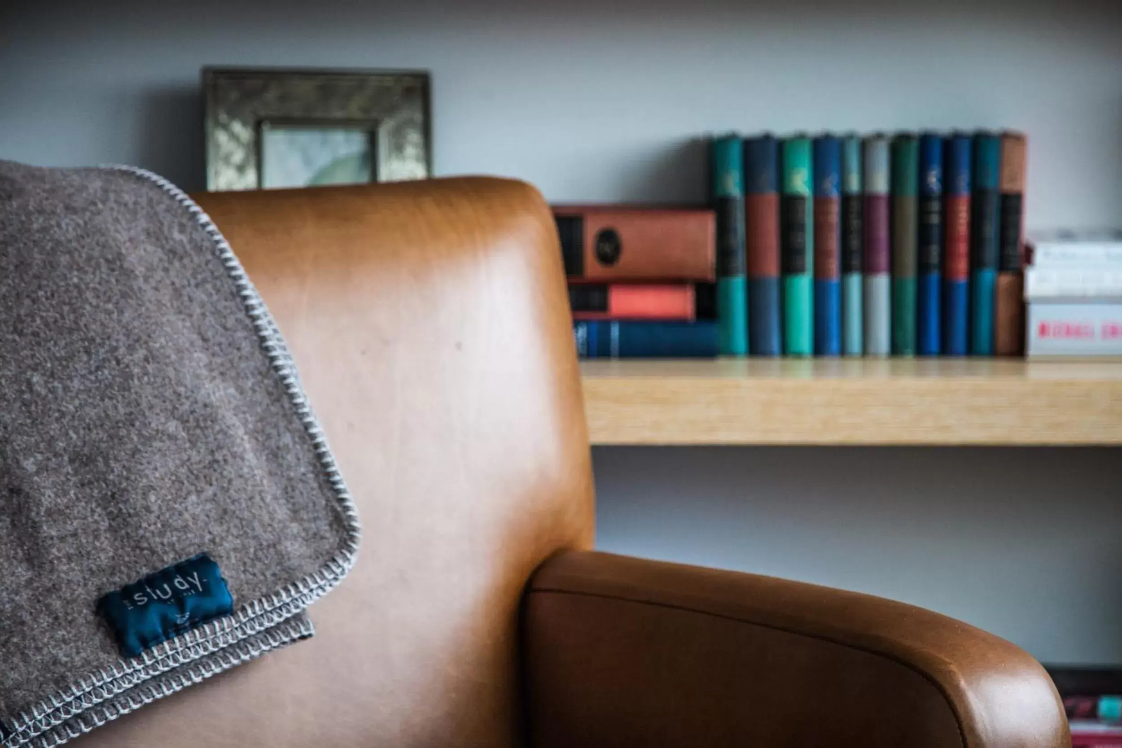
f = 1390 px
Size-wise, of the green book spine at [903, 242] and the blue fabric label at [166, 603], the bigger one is the green book spine.
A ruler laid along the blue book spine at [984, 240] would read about 0.7 ft.
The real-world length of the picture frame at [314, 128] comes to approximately 0.7 ft.
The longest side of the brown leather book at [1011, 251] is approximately 0.7 ft.
